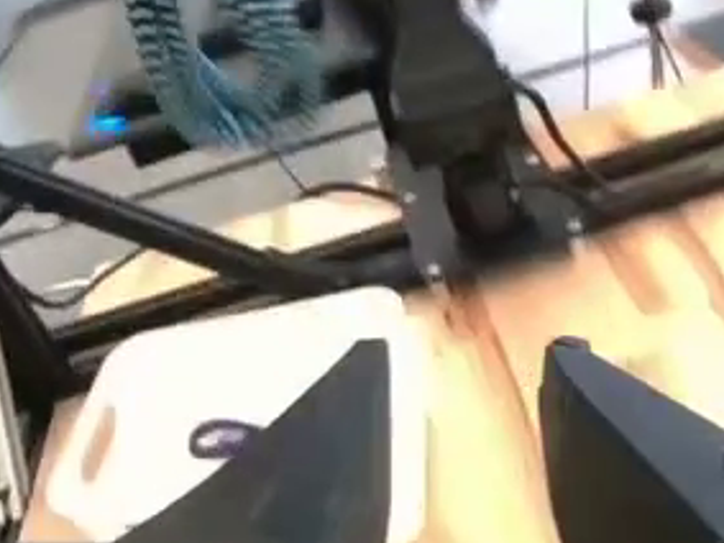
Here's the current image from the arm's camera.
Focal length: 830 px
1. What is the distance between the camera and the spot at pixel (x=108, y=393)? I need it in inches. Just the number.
20.6
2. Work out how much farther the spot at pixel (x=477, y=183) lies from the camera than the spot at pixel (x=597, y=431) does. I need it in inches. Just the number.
20.2
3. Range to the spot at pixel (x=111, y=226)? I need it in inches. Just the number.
22.5
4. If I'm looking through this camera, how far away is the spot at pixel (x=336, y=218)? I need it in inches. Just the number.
29.1
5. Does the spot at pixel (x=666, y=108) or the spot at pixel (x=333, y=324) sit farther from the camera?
spot at pixel (x=666, y=108)
